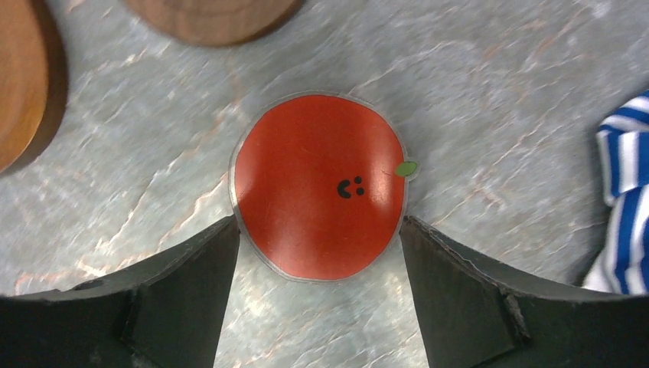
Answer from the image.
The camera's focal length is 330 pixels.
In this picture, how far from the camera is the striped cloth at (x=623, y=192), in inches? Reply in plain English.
From the viewpoint of this photo, the striped cloth at (x=623, y=192) is 5.3 in away.
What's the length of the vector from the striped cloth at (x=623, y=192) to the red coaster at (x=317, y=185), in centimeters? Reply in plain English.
Between the striped cloth at (x=623, y=192) and the red coaster at (x=317, y=185), the distance is 12.7 cm.
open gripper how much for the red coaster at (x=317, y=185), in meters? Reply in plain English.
The breadth of the red coaster at (x=317, y=185) is about 0.082 m.
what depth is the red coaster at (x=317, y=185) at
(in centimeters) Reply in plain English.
The z-distance from the camera to the red coaster at (x=317, y=185) is 14.3 cm.
